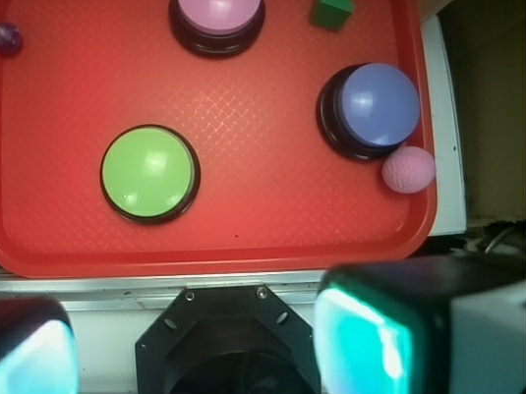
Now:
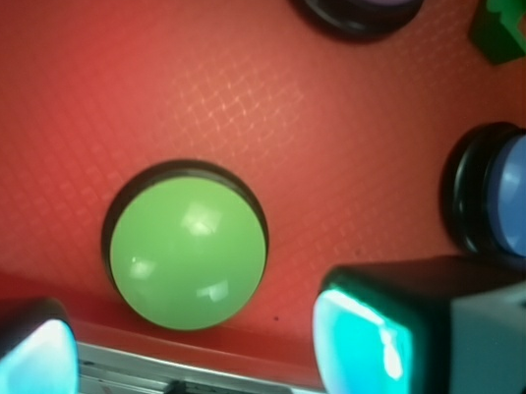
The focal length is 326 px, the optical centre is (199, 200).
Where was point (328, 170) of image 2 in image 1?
[238, 135]
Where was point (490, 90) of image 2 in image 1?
[336, 50]
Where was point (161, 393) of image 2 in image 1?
[174, 297]
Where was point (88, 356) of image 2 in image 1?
[125, 285]
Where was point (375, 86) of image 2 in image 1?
[253, 76]
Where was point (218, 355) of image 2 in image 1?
[202, 263]
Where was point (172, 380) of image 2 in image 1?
[179, 287]
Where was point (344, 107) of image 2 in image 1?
[237, 95]
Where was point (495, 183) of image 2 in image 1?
[339, 107]
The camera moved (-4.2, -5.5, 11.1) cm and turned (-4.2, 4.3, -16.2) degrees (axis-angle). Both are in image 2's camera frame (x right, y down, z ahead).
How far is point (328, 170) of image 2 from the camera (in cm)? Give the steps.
Match in image 1: (238, 135)
Lens distortion: small
Without the rotation = (238, 135) rotated by (4.2, -4.3, 16.2) degrees = (234, 121)
Shift in x = 234 - 328 = -94 px
Pixels from centre = 234 - 199 = 35 px
Depth = (focal length * move right - pixels from centre * move ahead) / shift = (326 * (-4.2) - 35 * 11.1) / (-94) = (-1369.2 - 388.5) / (-94) = -1757.7 / (-94) = 18.7 cm
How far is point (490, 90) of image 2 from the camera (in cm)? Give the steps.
Match in image 1: (336, 50)
Lens distortion: too large to triangulate
Depth by eye: about 19.0 cm
